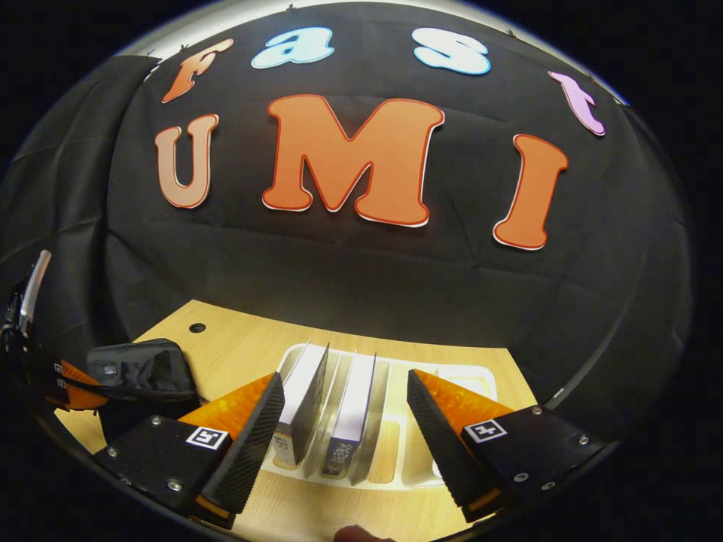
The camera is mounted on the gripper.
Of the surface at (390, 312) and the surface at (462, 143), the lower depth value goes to the surface at (462, 143).
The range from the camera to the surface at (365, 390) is 24 cm.
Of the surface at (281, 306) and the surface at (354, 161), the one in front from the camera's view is the surface at (354, 161).
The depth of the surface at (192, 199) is 53 cm.
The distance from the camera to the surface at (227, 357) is 50 cm.
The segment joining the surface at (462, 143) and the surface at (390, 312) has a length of 48 cm.
